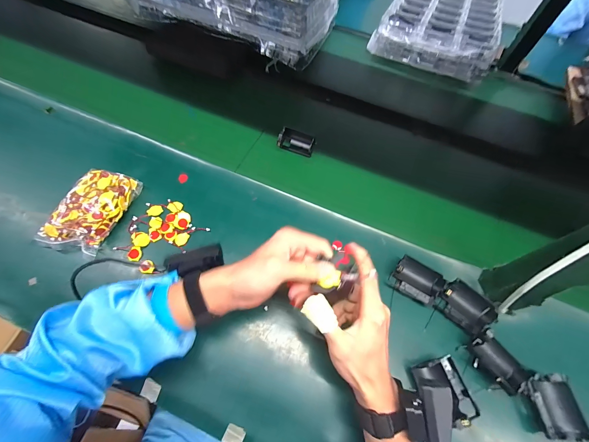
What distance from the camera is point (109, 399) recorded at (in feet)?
1.725

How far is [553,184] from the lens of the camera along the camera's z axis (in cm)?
55.8

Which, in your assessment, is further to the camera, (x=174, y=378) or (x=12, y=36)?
(x=12, y=36)

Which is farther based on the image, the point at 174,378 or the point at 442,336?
the point at 442,336

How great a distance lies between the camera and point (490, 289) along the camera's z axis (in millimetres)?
424

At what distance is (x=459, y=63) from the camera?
27.67 inches

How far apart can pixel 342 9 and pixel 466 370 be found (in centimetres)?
120.9

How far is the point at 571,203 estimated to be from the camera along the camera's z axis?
0.536 metres

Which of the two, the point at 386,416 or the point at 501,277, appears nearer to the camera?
the point at 386,416

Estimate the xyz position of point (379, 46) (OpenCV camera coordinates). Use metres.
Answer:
(0.230, -0.477, 0.739)

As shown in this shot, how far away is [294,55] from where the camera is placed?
0.654 m

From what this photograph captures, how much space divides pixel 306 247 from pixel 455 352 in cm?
28.1

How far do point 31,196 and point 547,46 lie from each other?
5.926 ft

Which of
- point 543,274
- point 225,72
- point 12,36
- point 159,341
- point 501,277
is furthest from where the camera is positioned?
point 12,36

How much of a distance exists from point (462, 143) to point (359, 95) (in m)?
0.320

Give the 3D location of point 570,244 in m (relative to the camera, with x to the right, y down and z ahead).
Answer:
(0.309, 0.026, 0.313)

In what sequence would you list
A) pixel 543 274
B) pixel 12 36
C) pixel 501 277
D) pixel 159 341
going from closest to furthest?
1. pixel 159 341
2. pixel 543 274
3. pixel 501 277
4. pixel 12 36

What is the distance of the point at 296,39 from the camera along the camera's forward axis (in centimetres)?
62.7

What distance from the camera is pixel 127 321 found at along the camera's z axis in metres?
0.277

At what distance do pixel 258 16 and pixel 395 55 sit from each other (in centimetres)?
37.8

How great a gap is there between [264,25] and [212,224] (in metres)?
0.499

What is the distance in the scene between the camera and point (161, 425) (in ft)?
1.614

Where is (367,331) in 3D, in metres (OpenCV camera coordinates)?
(0.078, 0.118, 0.295)
